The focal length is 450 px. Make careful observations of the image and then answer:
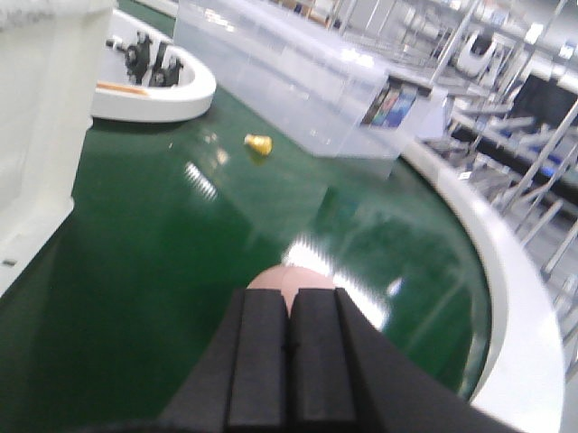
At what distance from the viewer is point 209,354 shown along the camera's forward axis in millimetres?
87

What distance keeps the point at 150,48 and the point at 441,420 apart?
104.0cm

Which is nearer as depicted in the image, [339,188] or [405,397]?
[405,397]

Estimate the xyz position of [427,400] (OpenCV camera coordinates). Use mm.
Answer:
(21, 30, 68)

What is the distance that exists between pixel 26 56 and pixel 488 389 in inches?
15.87

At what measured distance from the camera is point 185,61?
86.9cm

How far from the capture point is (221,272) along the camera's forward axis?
1.319ft

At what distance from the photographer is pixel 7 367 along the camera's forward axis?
25.0 centimetres

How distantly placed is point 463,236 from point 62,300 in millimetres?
615

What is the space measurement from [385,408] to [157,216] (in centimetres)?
39.8

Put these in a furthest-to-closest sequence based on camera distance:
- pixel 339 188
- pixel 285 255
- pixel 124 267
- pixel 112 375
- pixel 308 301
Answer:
pixel 339 188, pixel 285 255, pixel 124 267, pixel 112 375, pixel 308 301

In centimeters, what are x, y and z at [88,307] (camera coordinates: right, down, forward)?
(-13.8, 7.3, 31.0)

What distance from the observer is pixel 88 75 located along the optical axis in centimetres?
30.7

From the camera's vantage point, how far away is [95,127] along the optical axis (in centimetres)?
54.5

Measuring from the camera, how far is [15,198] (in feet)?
0.951

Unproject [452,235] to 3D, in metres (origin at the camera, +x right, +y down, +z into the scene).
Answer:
(0.263, 0.054, 0.721)

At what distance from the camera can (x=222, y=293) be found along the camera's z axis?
0.380 metres

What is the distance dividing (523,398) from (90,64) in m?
0.426

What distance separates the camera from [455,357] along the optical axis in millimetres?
436

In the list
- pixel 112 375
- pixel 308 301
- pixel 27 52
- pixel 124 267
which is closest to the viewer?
pixel 308 301

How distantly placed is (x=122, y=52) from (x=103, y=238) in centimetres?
76.8

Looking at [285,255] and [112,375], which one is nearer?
[112,375]

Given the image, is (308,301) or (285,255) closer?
(308,301)
